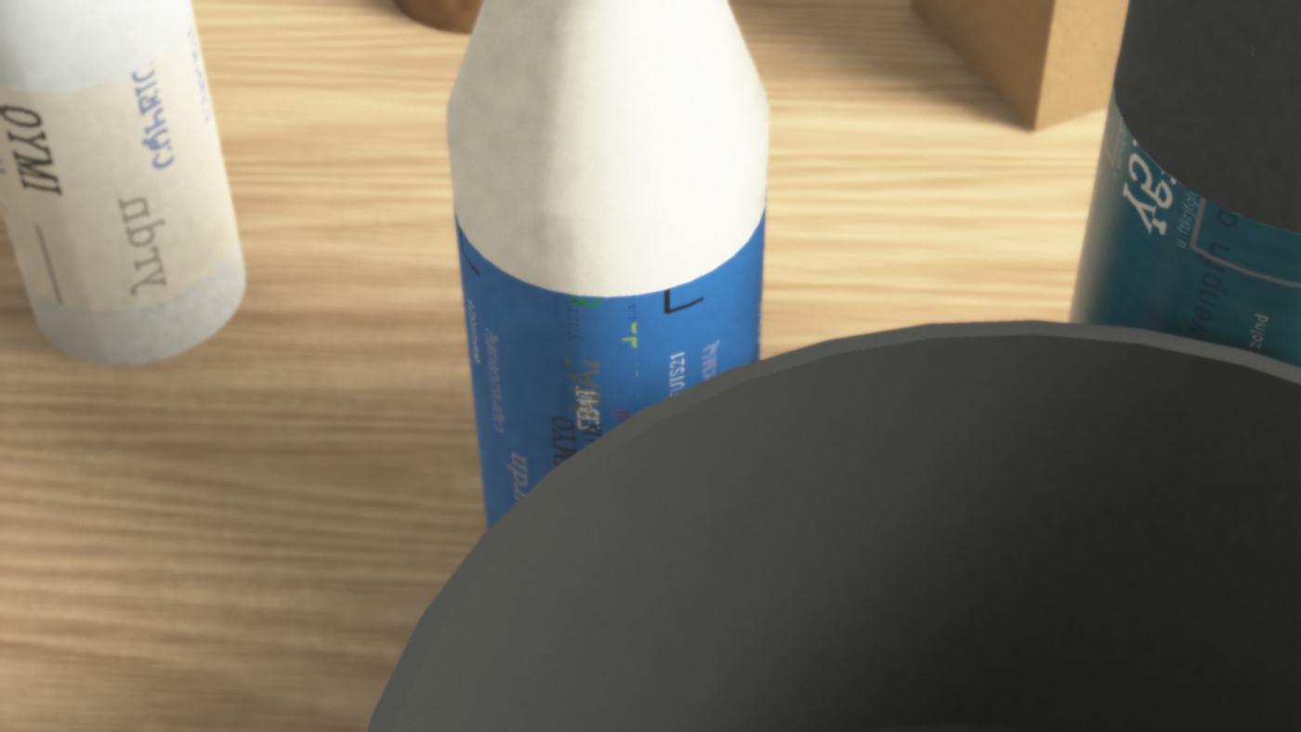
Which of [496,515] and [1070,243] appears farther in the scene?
[1070,243]

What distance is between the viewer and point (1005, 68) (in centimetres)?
46.9

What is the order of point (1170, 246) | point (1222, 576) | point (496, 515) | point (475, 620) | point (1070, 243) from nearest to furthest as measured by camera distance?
point (475, 620)
point (1170, 246)
point (1222, 576)
point (496, 515)
point (1070, 243)

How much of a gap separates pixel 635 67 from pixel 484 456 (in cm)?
9.1

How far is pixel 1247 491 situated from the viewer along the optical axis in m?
0.30

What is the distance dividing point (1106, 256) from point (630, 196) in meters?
0.07

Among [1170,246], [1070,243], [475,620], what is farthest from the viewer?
[1070,243]

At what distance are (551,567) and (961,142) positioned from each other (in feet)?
0.73

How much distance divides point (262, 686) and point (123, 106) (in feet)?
0.36

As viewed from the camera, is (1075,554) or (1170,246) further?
(1075,554)

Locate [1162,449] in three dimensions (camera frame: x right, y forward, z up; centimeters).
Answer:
(7.4, 29.9, -1.2)

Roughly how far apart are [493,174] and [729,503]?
0.06 metres

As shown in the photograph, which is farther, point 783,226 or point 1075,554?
point 783,226

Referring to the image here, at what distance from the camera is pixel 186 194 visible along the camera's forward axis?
1.309 ft

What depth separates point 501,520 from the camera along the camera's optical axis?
26.5 cm

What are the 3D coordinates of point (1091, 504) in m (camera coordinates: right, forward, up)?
(0.066, 0.310, -0.021)

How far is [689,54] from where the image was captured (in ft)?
0.93

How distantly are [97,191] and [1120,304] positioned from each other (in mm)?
194

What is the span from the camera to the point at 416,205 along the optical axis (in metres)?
0.45

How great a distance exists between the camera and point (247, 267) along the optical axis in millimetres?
439

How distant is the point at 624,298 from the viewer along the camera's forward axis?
300 millimetres

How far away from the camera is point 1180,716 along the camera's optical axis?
1.100 ft

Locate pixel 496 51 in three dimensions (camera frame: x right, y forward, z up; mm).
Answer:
(-21, 286, 44)
